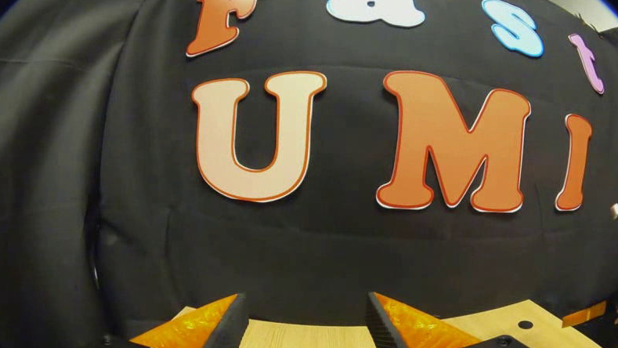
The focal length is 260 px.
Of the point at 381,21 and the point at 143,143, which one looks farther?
the point at 143,143

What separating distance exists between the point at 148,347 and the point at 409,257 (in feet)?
1.753

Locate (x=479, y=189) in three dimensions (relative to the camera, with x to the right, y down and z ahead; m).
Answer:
(0.360, 0.030, 0.440)

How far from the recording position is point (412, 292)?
1.647 ft

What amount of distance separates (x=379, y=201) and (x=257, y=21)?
55.6 cm

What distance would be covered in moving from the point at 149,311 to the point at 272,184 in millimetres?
575

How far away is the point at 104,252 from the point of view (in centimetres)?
46.1

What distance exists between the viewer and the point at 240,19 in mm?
508

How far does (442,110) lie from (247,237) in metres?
0.522

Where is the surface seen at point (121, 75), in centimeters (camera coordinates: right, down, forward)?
(-48.9, -30.7, 47.5)

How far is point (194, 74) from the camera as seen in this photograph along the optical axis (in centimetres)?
54.7

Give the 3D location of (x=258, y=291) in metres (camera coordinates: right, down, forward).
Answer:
(-0.127, 0.327, 0.548)

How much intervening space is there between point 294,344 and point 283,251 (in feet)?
0.904

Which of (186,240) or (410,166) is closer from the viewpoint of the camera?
(410,166)

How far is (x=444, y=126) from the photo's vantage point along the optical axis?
442mm

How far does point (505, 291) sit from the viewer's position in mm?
488

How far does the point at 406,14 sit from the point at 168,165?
0.723 metres

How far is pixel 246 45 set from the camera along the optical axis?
0.511 meters

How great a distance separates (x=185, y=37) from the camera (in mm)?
550

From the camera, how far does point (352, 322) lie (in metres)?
0.535
